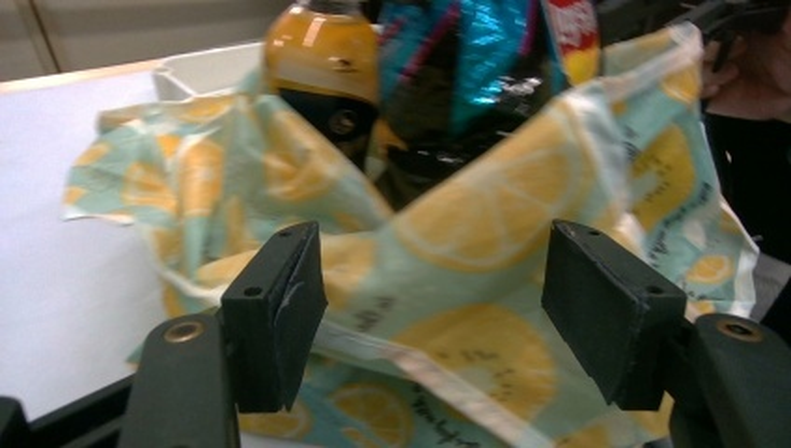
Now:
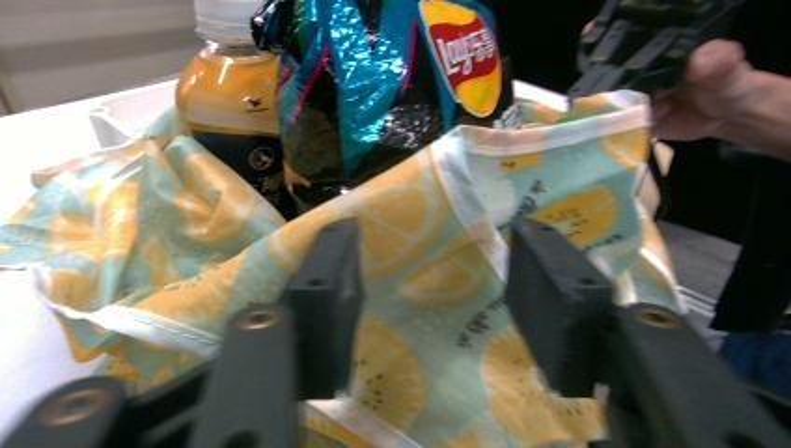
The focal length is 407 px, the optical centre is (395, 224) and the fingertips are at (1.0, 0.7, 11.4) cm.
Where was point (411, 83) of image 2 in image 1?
[529, 46]
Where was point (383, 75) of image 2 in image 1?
[505, 35]
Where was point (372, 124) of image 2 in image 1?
[487, 86]
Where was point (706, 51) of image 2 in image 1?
out of view
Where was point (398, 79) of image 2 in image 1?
[519, 41]
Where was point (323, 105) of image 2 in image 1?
[442, 62]
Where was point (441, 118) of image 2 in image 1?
[550, 88]
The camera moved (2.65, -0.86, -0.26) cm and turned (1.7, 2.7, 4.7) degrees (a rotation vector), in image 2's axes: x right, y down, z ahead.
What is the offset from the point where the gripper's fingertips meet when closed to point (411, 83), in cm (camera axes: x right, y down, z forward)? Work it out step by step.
Match in image 1: (529, 46)
Lens distortion: small
Corrected for the turn = (529, 46) rotated by (-1.7, -2.7, -4.7) degrees = (492, 53)
Disparity in x = 492 - 411 = 81 px
Pixels from centre = 492 - 395 = 97 px
Depth = (focal length * move right - pixels from centre * move ahead) / disparity = (407 * 2.65 - 97 * (-0.26)) / 81 = (1078.55 - (-25.22)) / 81 = 1103.77 / 81 = 13.6 cm
Right of the camera = (x - centre x) * depth / focal length = (411 - 395) * 13.6 / 407 = 0.5 cm
Down from the camera = (y - centre y) * depth / focal length = (83 - 224) * 13.6 / 407 = -4.7 cm
Offset = (right, down, depth) - fingertips = (0.5, -4.7, 13.6) - (1.0, 0.7, 11.4) = (-0.5, -5.4, 2.2) cm
Would closing now pinch that exact spot? no
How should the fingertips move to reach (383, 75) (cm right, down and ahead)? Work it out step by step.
Match in image 1: (505, 35)
Lens distortion: small
Corrected for the turn = (505, 35) rotated by (-1.7, -2.7, -4.7) degrees = (468, 44)
Disparity in x = 468 - 383 = 85 px
Pixels from centre = 468 - 395 = 73 px
Depth = (focal length * move right - pixels from centre * move ahead) / disparity = (407 * 2.65 - 73 * (-0.26)) / 85 = (1078.55 - (-18.98)) / 85 = 1097.53 / 85 = 12.9 cm
Right of the camera = (x - centre x) * depth / focal length = (383 - 395) * 12.9 / 407 = -0.4 cm
Down from the camera = (y - centre y) * depth / focal length = (75 - 224) * 12.9 / 407 = -4.7 cm
Offset = (right, down, depth) - fingertips = (-0.4, -4.7, 12.9) - (1.0, 0.7, 11.4) = (-1.4, -5.4, 1.5) cm
Would closing now pinch that exact spot? no
